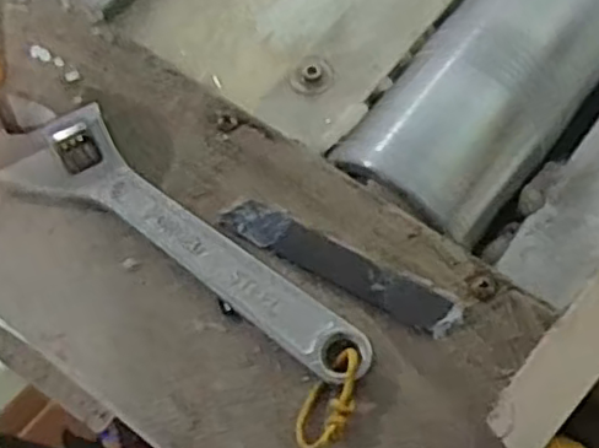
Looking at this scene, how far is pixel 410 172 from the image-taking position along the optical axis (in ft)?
1.082

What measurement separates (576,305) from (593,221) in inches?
4.83

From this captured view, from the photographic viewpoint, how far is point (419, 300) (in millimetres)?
296

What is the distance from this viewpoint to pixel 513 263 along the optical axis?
1.158 ft

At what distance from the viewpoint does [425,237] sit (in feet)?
1.012

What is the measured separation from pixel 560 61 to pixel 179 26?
0.656 ft

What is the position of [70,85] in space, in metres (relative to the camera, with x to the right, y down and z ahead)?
(-0.101, -0.061, 0.359)

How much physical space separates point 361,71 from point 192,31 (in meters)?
0.107

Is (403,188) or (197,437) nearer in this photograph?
(197,437)

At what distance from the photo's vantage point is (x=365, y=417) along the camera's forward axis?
28.2 cm

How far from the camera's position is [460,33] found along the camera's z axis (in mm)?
367

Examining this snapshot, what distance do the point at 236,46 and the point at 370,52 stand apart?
0.080 metres

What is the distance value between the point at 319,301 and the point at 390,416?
0.051 m

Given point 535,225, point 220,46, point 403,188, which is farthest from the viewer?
point 220,46

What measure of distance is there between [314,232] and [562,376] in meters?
0.112

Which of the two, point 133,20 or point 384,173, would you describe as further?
point 133,20

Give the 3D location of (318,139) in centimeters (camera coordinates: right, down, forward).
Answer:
(0.9, -3.8, 35.6)

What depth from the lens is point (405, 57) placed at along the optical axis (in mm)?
374

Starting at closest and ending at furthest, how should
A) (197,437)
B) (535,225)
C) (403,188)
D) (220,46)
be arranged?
(197,437) < (403,188) < (535,225) < (220,46)

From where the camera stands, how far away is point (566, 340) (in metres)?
0.246

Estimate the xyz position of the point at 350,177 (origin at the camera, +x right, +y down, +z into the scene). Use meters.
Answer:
(0.022, -0.019, 0.328)

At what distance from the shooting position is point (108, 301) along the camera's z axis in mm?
315
